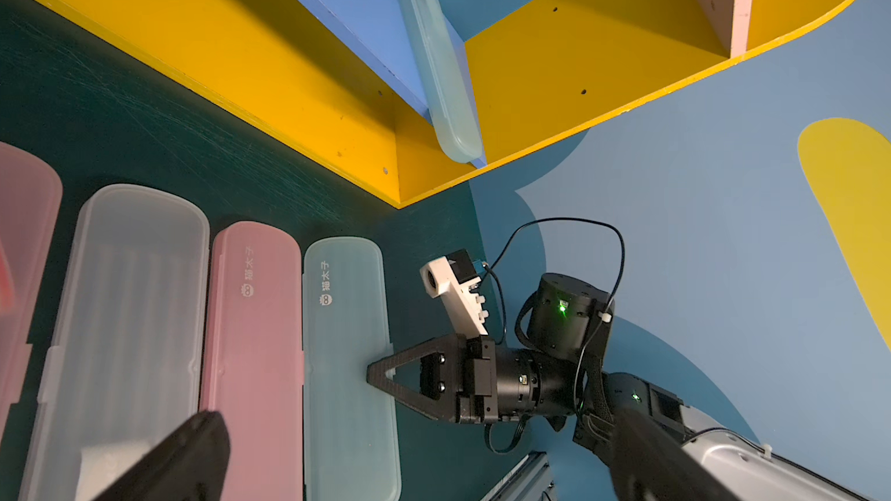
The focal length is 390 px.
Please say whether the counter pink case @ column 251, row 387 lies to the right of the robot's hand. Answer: No
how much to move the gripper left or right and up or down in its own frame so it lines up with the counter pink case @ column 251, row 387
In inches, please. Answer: Left 4.8 inches / down 6.1 inches
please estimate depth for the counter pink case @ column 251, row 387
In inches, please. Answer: 11.0 inches
